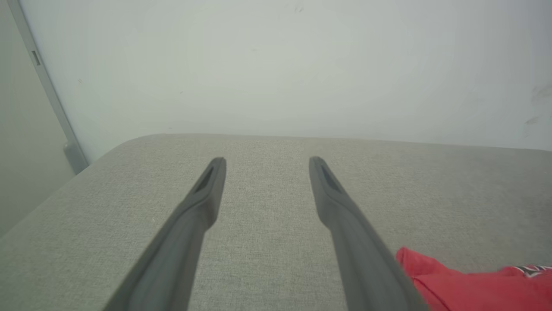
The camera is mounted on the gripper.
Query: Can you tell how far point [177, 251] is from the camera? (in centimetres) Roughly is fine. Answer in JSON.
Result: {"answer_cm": 6}
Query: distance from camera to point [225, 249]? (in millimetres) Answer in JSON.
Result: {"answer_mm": 224}
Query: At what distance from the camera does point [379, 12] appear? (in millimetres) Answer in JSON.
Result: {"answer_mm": 488}
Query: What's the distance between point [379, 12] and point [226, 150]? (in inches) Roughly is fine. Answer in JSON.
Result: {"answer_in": 19}
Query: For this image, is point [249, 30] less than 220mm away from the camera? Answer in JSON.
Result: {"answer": false}
